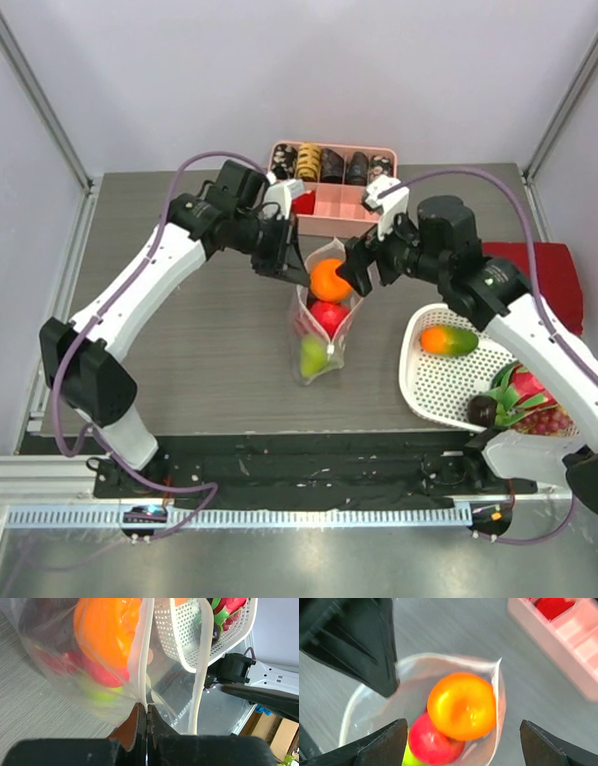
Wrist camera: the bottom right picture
Q1. Is my end effector aligned on the orange fruit @ (462,706) inside 3 cm? Yes or no?
A1. No.

Q2. How much more forward travel do the fingers need to be level with the orange fruit @ (462,706)? Give it in centimeters. A rough figure will do.
A2. Approx. 7 cm.

